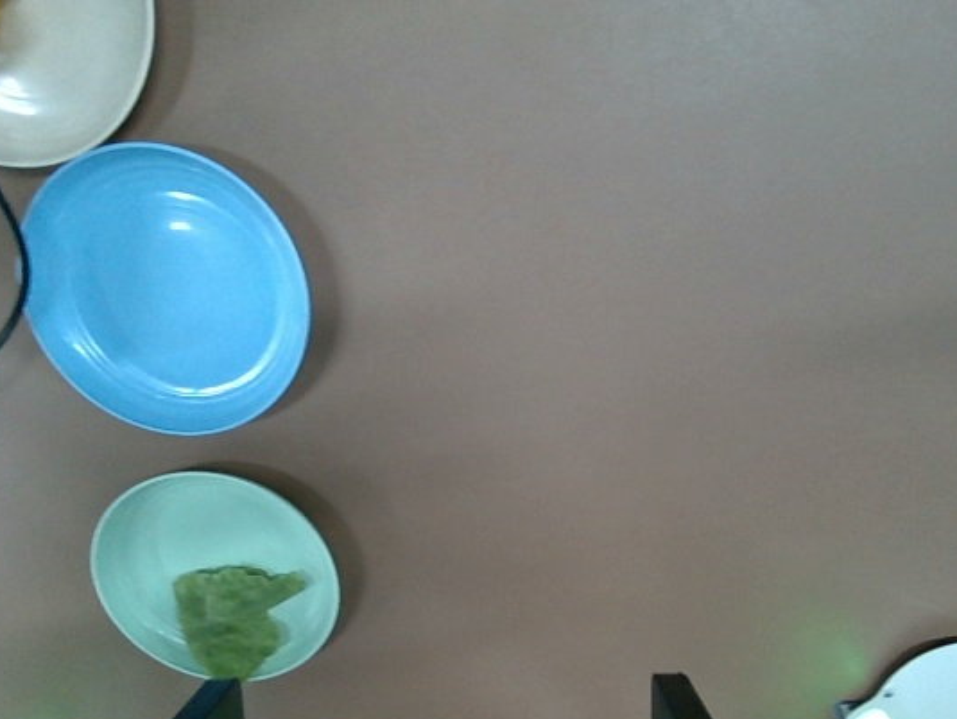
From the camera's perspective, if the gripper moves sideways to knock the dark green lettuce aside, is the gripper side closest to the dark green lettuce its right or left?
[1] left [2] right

1

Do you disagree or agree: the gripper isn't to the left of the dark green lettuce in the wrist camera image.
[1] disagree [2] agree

2

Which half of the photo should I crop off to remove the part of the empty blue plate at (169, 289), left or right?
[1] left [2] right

1

